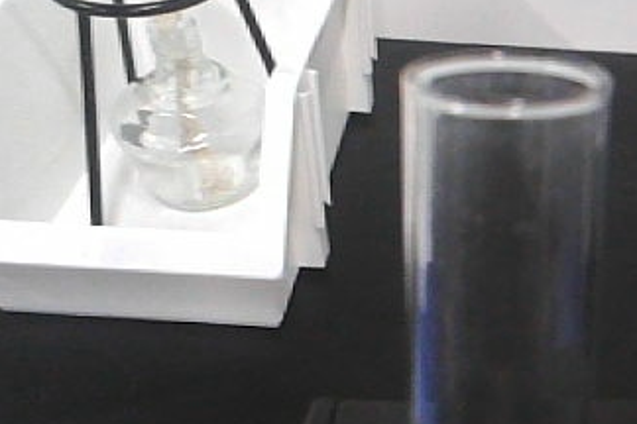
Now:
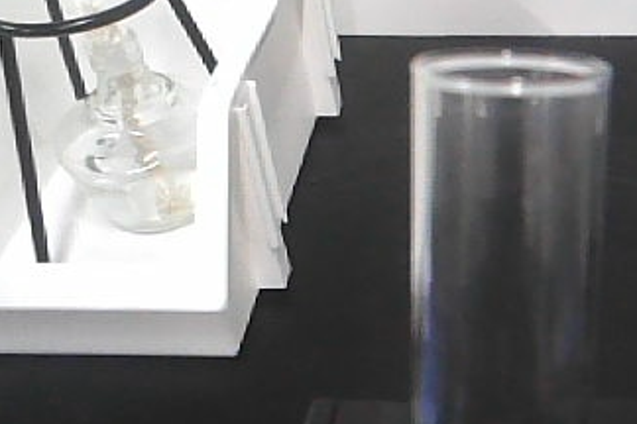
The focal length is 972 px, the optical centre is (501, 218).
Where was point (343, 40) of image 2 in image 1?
[380, 42]
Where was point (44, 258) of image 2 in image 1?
[98, 221]
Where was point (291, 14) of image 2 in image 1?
[339, 13]
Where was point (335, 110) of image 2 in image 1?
[367, 107]
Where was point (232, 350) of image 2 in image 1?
[276, 321]
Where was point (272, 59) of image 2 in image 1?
[324, 53]
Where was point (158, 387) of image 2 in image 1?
[203, 352]
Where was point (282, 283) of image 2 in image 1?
[321, 262]
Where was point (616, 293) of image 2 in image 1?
[632, 289]
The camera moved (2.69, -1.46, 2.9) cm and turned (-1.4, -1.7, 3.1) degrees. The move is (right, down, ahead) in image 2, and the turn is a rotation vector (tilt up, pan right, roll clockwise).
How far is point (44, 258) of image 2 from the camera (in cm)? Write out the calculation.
Match in image 1: (98, 221)
Lens distortion: small
With the camera's turn undone = (98, 221) rotated by (1.4, 1.7, -3.1) degrees = (132, 218)
Disparity in x = 132 - 44 = 88 px
Pixels from centre = 132 - 501 = -369 px
Depth = (focal length × move right - pixels from centre × move ahead) / disparity = (972 × 2.69 - (-369) × 2.9) / 88 = (2614.68 - (-1070.1)) / 88 = 3684.78 / 88 = 41.9 cm
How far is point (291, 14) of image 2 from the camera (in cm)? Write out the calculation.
Match in image 1: (339, 13)
Lens distortion: small
With the camera's turn undone = (339, 13) rotated by (1.4, 1.7, -3.1) degrees = (356, -3)
Disparity in x = 356 - 291 = 65 px
Pixels from centre = 356 - 501 = -145 px
Depth = (focal length × move right - pixels from centre × move ahead) / disparity = (972 × 2.69 - (-145) × 2.9) / 65 = (2614.68 - (-420.5)) / 65 = 3035.18 / 65 = 46.7 cm
